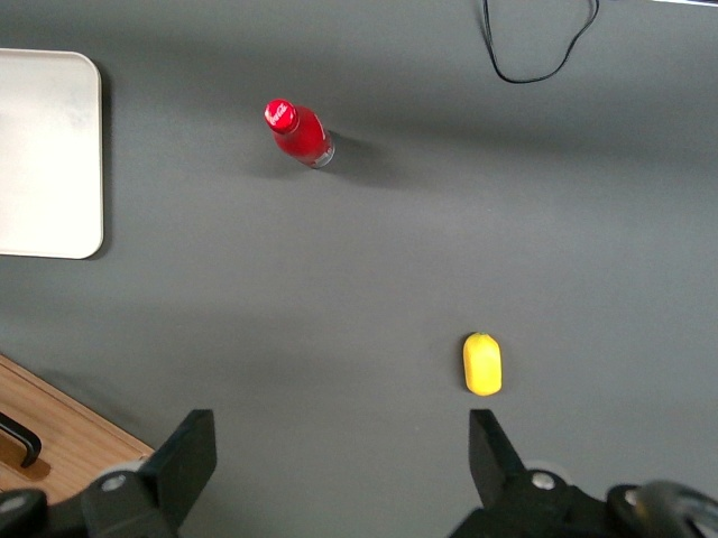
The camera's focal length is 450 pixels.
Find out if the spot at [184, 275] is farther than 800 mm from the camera no
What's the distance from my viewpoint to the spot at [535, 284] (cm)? 58.9 cm
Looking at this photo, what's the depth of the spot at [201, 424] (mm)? 131 mm
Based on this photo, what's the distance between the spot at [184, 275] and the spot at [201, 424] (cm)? 50.5 cm
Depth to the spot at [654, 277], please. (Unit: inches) 23.1 in
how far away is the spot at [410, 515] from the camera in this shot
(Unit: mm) 639 mm
